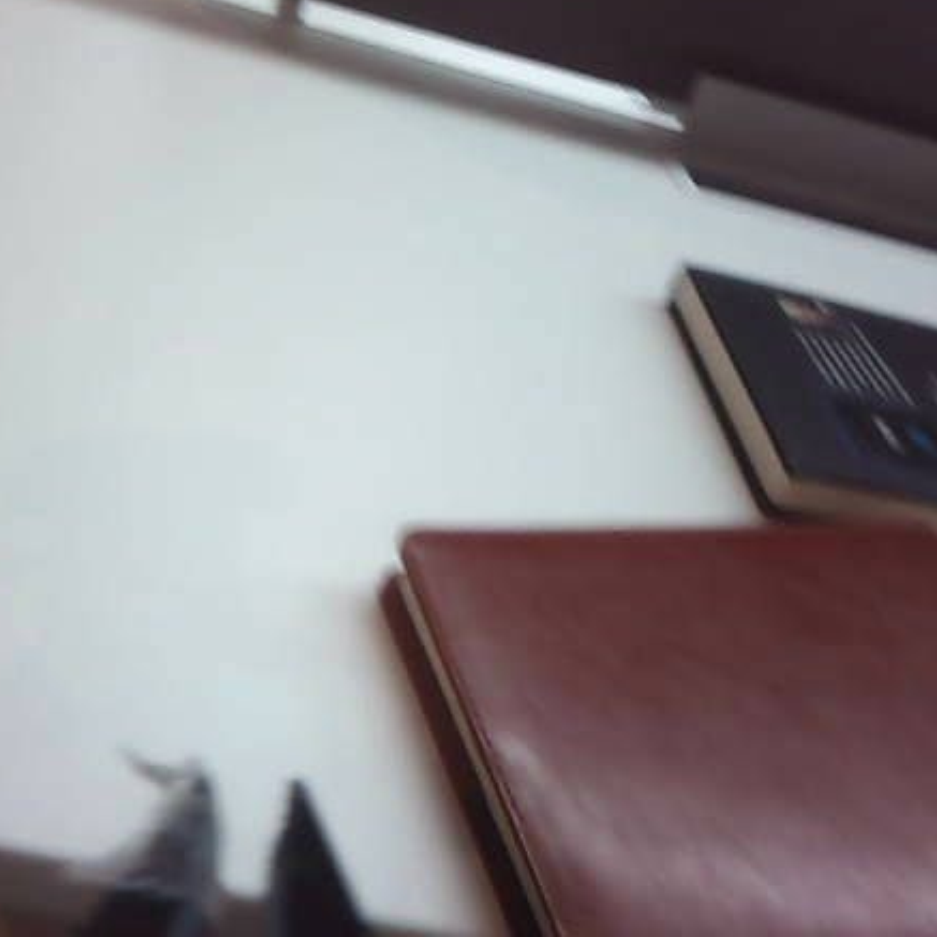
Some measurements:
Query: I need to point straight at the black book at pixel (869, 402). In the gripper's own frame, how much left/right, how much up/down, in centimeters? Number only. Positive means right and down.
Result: 23.6, 11.8
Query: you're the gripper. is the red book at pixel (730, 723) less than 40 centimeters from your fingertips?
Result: yes
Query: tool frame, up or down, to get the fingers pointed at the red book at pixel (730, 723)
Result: down
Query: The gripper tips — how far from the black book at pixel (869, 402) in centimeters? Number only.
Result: 41.0
